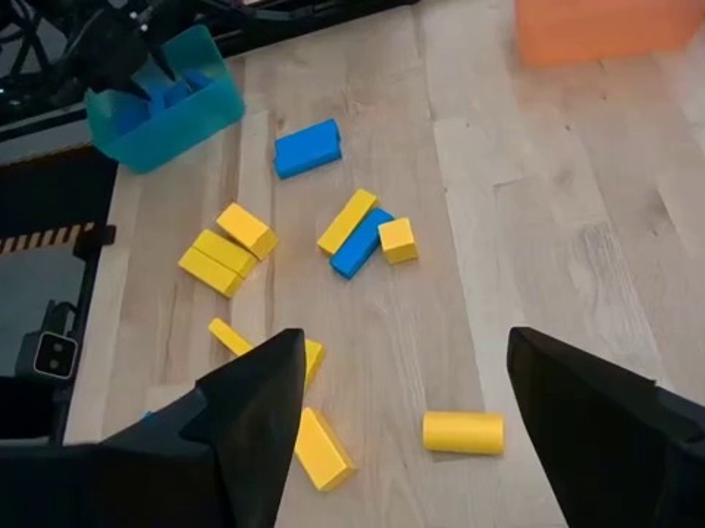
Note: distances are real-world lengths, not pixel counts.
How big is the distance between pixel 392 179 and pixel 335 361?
202mm

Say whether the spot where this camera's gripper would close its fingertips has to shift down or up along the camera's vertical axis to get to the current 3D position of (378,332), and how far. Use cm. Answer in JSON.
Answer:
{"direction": "down", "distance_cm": 4.4}

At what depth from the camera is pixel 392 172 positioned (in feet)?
1.681

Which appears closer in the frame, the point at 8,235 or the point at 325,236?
the point at 325,236

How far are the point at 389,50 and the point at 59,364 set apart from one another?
0.522 m

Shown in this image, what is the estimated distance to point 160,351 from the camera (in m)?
0.494

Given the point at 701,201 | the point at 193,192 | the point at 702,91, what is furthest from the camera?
the point at 193,192

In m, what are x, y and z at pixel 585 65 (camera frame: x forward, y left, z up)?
(0.504, -0.251, 0.215)

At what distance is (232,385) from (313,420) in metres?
0.333

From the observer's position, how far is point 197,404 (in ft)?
0.227

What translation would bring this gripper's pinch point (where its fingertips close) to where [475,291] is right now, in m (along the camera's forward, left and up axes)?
(0.320, -0.098, -0.006)

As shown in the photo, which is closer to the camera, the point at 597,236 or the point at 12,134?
the point at 597,236

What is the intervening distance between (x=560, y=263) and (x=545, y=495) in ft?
0.627

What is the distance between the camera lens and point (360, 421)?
40.6cm

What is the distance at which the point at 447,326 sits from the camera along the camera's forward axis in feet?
1.384

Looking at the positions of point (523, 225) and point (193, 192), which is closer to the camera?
point (523, 225)

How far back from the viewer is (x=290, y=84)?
0.620 meters

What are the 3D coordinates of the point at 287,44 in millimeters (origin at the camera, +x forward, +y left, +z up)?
(658, 90, 304)

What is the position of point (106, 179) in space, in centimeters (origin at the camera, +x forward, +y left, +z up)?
(64.0, 32.8, 11.3)

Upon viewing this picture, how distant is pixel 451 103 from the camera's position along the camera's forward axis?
0.532 m

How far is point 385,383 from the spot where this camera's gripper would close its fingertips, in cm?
31.8

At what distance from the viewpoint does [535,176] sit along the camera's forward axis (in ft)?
1.517

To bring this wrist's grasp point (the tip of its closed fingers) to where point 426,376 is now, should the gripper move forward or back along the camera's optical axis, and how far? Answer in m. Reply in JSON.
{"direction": "forward", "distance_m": 0.299}

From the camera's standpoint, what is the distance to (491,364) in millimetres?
396

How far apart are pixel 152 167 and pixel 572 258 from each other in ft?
1.676

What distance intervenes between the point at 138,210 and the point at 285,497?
391 millimetres

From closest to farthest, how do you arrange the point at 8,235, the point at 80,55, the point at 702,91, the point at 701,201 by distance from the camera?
the point at 701,201 → the point at 702,91 → the point at 80,55 → the point at 8,235
